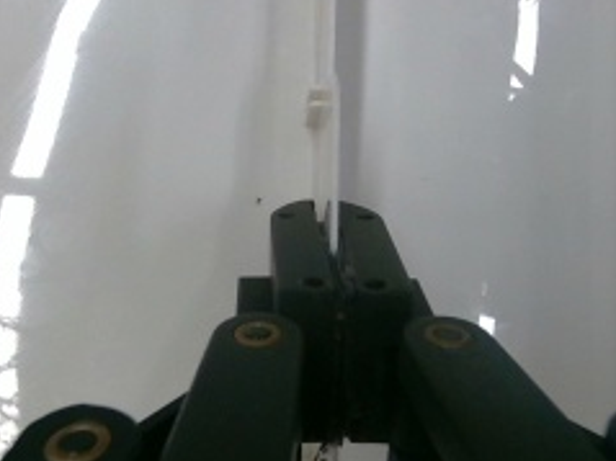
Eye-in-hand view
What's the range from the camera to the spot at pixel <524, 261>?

17.6 cm.

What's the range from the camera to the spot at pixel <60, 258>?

16.7 cm.

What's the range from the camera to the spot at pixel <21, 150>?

16.8 cm.

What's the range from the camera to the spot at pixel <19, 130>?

16.8 cm.

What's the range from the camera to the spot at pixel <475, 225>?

17.6 cm.

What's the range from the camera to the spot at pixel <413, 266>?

17.3 cm.

